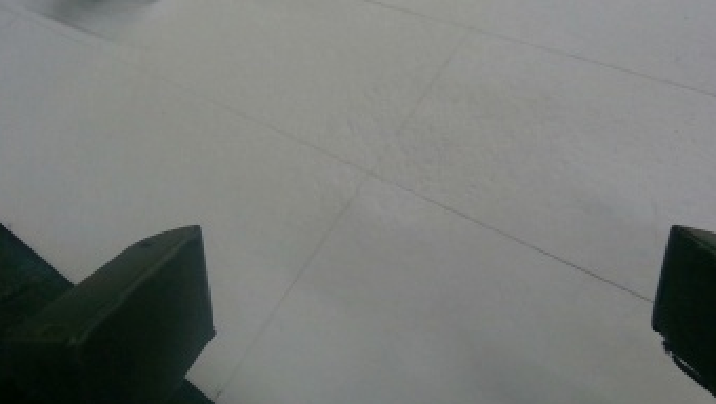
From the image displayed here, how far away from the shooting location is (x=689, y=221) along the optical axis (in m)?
0.15

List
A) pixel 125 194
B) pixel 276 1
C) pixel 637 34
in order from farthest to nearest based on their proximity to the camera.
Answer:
pixel 276 1, pixel 125 194, pixel 637 34

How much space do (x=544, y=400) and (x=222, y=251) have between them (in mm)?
140

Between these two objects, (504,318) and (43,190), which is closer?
(504,318)

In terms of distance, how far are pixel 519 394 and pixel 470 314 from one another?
0.03 m

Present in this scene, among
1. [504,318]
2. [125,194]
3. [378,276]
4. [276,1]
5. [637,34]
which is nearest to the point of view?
[504,318]

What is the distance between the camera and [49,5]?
1.102 feet

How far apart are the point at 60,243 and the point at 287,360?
0.445 feet

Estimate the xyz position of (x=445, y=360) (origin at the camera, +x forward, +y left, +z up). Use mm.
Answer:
(157, -31, -56)

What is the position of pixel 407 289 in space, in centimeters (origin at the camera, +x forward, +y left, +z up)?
(17.2, -1.9, -3.3)

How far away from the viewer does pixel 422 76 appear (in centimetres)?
21.8

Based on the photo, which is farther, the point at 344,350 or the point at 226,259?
the point at 226,259

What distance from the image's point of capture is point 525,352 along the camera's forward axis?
15.1 centimetres

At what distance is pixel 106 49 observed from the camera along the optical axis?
0.29 meters

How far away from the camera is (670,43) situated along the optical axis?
19.2 cm

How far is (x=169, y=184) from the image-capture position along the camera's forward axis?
0.749 ft

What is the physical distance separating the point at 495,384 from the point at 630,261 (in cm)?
6.4

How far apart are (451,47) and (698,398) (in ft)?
0.57

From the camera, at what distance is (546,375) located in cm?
14.6

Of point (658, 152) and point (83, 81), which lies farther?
point (83, 81)

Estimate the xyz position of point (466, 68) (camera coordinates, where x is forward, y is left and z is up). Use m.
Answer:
(0.214, -0.051, 0.063)

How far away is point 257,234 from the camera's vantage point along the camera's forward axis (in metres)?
0.20

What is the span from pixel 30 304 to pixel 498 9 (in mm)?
259
